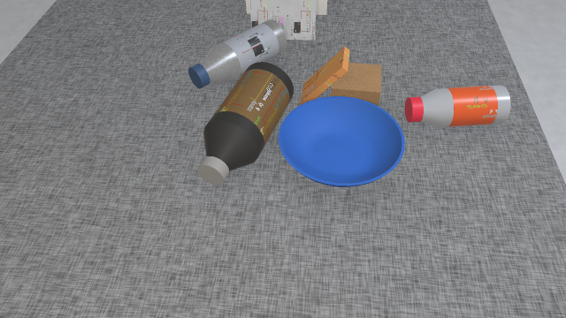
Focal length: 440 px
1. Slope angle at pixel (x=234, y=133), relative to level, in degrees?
approximately 40°
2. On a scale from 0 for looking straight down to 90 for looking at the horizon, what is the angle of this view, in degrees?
approximately 42°
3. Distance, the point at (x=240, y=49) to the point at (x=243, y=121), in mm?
approximately 162 mm
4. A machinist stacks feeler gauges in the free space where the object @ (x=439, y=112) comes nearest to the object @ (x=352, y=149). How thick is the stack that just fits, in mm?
approximately 27 mm
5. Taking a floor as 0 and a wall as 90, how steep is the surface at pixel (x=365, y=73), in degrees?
approximately 0°
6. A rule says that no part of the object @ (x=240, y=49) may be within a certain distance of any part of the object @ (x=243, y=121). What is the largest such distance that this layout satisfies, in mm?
approximately 32 mm
